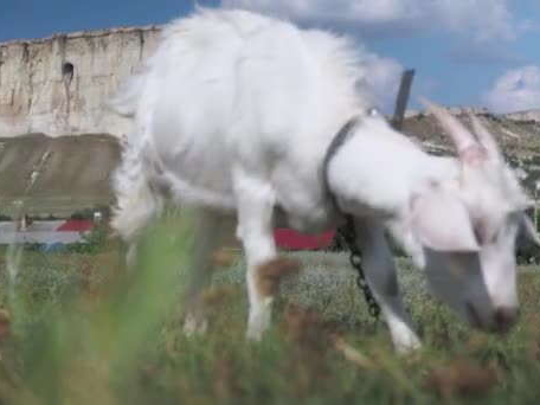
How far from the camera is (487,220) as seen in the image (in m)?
4.03

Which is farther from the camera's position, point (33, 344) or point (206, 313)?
point (206, 313)

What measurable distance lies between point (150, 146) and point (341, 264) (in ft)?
46.8

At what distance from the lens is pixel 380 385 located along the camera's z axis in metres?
3.04

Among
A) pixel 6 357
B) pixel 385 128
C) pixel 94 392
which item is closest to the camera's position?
pixel 94 392

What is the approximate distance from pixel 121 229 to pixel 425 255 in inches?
105

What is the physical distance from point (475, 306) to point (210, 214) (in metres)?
2.35

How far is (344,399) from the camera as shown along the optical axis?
261 centimetres

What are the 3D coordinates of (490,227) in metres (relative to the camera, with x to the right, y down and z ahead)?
(0.74, 0.09, 4.05)

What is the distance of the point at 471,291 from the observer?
4198mm

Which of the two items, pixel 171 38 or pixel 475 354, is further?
pixel 171 38

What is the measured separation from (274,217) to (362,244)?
0.43 metres

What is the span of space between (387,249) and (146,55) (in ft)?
10.0

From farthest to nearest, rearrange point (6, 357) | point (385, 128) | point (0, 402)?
1. point (385, 128)
2. point (6, 357)
3. point (0, 402)

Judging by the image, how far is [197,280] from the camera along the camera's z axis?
6.32 m

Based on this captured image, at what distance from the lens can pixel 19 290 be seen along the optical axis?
529 cm

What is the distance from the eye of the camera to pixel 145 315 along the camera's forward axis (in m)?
1.88

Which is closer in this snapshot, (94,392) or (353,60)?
(94,392)

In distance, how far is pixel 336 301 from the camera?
27.8ft

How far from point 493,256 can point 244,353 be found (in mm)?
1097

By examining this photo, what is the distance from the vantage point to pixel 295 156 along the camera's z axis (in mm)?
5238

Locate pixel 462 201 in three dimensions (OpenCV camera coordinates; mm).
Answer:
(636, -2, 3989)

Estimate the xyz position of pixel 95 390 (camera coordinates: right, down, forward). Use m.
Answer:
(-0.32, 0.34, 2.22)
